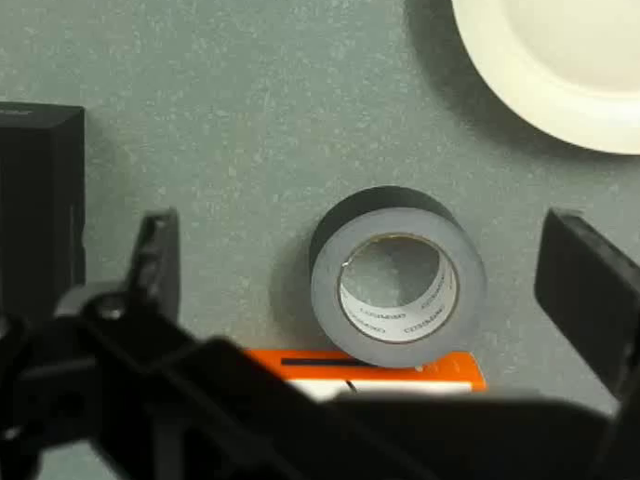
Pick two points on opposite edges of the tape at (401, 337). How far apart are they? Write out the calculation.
Real size ≈ 11.6 cm
Edge pixels: (311, 276), (485, 276)
Size in the image = 485 - 311 = 174 px
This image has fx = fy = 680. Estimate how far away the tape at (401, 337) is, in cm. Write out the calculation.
Depth = focal length * real size / size in the image = 680 * 11.6 / 174 = 45.3 cm
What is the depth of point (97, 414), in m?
0.116
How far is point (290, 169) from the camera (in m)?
0.511
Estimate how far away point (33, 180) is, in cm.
44.9
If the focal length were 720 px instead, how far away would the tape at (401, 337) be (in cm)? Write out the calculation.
Depth = focal length * real size / size in the image = 720 * 11.6 / 174 = 48.0 cm
